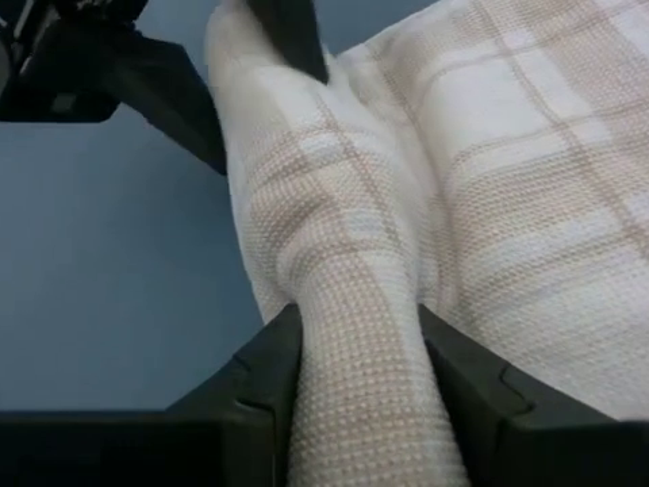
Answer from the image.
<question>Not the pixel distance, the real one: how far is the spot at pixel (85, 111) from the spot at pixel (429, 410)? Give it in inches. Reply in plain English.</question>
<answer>The spot at pixel (85, 111) and the spot at pixel (429, 410) sit about 8.0 inches from each other.</answer>
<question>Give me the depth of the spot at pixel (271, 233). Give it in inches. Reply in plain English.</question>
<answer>The scene depth at the spot at pixel (271, 233) is 4.5 inches.</answer>
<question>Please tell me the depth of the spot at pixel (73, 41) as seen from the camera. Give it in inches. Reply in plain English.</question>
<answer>In this image, the depth of the spot at pixel (73, 41) is roughly 6.1 inches.</answer>
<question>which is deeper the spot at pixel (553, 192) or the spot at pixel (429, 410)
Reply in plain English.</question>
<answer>Comparing how far the spot at pixel (553, 192) and the spot at pixel (429, 410) are from the camera, the farther is the spot at pixel (553, 192).</answer>
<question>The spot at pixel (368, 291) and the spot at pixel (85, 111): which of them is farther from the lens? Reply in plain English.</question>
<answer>Depth comparison of the spot at pixel (368, 291) and the spot at pixel (85, 111): the farther is the spot at pixel (85, 111).</answer>
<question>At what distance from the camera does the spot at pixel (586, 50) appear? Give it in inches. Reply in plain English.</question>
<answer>From the lens, the spot at pixel (586, 50) is about 6.3 inches away.</answer>
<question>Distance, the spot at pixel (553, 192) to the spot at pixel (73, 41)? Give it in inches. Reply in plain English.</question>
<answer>The spot at pixel (73, 41) lies at a distance from the spot at pixel (553, 192) of about 6.7 inches.</answer>
